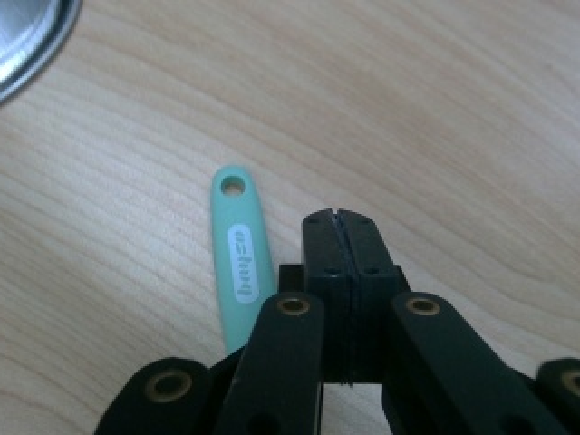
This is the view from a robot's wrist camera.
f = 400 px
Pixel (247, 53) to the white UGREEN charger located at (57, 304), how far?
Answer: no white UGREEN charger in this image
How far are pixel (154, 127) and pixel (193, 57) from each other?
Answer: about 3.5 cm
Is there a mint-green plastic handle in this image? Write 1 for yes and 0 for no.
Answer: 1
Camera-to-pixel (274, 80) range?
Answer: about 15.5 cm
